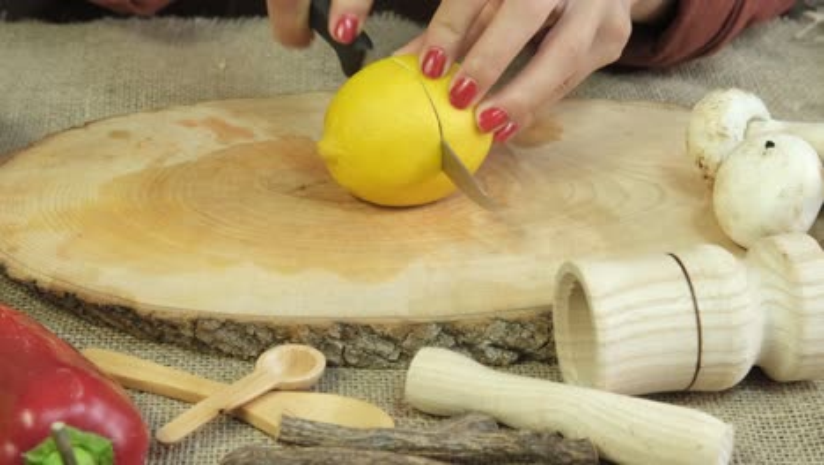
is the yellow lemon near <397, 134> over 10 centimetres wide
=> No
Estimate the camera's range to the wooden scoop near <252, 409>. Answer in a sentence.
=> The camera is 83.2 centimetres from the wooden scoop near <252, 409>.
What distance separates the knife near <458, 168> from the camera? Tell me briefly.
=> Around 91.5 centimetres.
